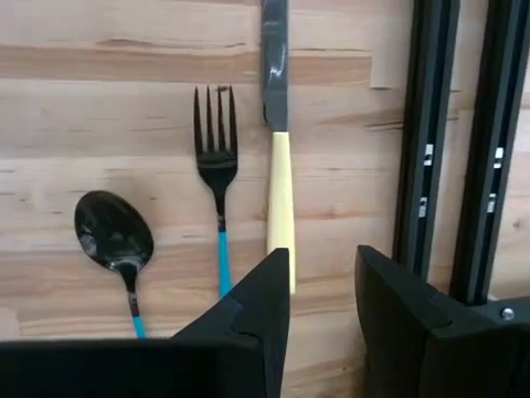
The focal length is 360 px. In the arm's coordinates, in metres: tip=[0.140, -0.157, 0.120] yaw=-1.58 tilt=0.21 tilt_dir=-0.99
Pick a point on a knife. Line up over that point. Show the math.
Knife: pixel (277, 197)
Spot straight below the gripper: (270, 182)
Gap right in the picture ≈ 0.004 m
Gap up in the picture ≈ -0.010 m
Picture right, in the arm's axes = (cos(yaw), sin(yaw)) = (cos(-1.58), sin(-1.58)) = (-0.009, -1.000)
Picture up, in the arm's axes = (-sin(yaw), cos(yaw)) = (1.000, -0.009)
Move = gap right × picture right + gap up × picture up = 0.004 × (-0.009, -1.000) + (-0.010) × (1.000, -0.009) = (-0.010, -0.004) m
Target = tip + move = (0.140, -0.157) + (-0.010, -0.004) = (0.130, -0.161) m
Distance to move = √((-0.010)² + (-0.004)²) = 0.011 m
Lined up already (within 0.02 m)? 0.011 < 0.02, so yes
